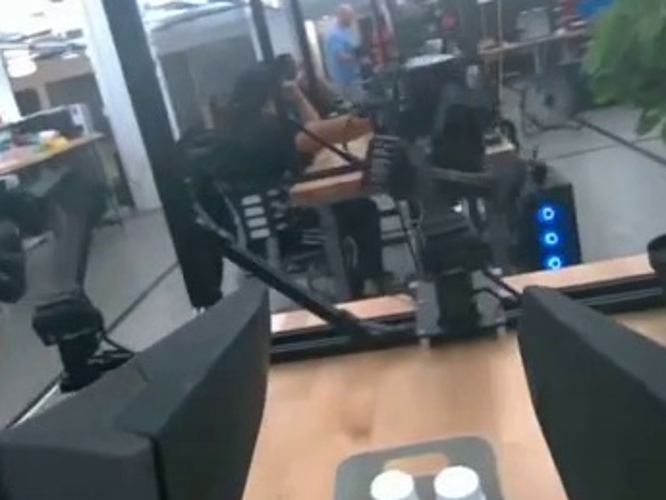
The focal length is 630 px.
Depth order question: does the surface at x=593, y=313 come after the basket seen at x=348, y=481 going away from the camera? nope
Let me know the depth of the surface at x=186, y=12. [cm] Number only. 460.8
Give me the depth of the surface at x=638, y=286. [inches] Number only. 34.6
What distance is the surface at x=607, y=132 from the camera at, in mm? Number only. 4798
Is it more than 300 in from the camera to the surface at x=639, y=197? nope
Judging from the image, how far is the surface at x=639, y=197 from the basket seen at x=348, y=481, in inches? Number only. 135.5
